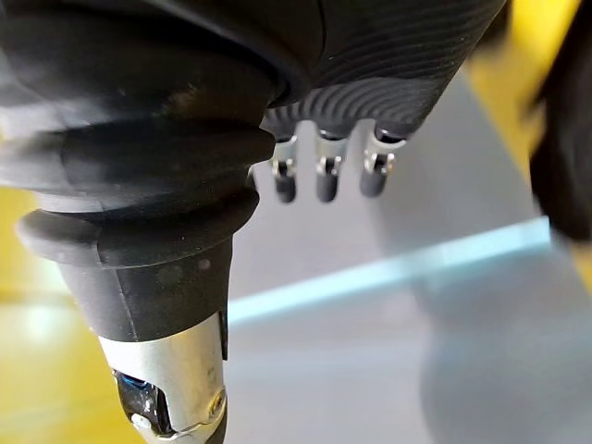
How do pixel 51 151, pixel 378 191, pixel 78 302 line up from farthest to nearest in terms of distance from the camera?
pixel 378 191 > pixel 78 302 > pixel 51 151

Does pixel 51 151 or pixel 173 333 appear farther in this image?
pixel 173 333

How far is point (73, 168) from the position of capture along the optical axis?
0.153 feet

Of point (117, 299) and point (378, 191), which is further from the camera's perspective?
point (378, 191)

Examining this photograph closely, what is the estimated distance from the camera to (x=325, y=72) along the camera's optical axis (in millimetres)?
80

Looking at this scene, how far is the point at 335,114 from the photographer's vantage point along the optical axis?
10.2 centimetres

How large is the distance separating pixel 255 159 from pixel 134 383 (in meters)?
0.068

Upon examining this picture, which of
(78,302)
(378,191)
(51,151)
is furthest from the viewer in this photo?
(378,191)

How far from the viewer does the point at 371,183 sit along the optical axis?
0.604 ft

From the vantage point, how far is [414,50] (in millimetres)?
76

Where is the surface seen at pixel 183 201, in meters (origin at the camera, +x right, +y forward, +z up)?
(-0.022, 0.058, 0.007)

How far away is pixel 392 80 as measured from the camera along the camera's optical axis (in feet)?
0.287

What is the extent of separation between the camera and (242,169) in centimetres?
6.6

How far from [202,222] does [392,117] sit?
8.3cm

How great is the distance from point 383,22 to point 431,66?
25 mm

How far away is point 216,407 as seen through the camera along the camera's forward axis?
0.091m

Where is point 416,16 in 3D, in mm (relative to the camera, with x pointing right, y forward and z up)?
(31, 66, 52)

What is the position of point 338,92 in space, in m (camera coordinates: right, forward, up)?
(0.016, 0.091, 0.046)

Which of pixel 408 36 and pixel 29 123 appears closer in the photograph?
pixel 29 123

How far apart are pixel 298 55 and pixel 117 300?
68 mm

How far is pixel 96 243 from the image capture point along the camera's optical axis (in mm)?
54

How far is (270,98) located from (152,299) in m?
0.056
